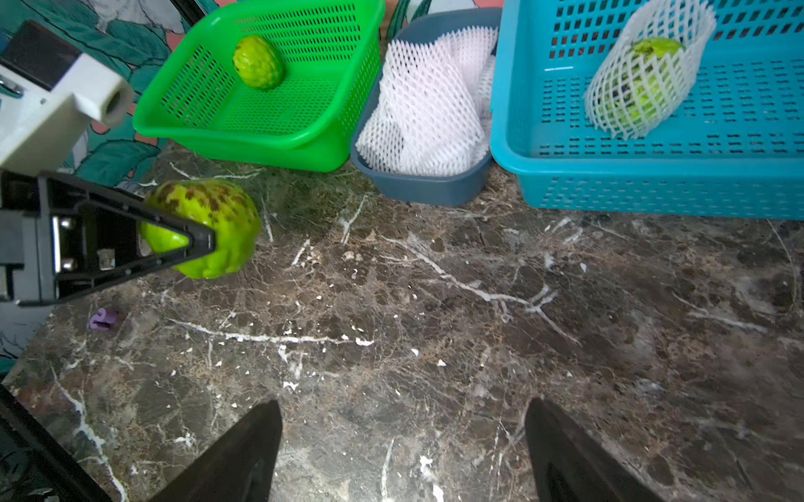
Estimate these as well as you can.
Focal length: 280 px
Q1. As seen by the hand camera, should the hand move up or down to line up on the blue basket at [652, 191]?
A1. up

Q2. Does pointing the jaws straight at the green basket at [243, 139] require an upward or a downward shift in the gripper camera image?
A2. up

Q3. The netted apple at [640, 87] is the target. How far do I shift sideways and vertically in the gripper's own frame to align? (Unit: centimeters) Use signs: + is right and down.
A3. 21.7, -10.3

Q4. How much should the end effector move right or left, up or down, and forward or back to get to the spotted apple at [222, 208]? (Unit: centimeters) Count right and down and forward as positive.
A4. -12.8, -2.7, 13.2

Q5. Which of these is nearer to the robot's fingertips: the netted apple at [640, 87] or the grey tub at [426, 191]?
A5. grey tub

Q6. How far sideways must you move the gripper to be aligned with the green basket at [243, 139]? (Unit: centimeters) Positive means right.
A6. -18.4

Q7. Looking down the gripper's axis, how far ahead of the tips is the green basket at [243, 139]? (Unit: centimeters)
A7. 28.9

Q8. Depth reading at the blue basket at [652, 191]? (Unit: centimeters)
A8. 22.9

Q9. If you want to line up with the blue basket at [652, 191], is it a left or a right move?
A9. right

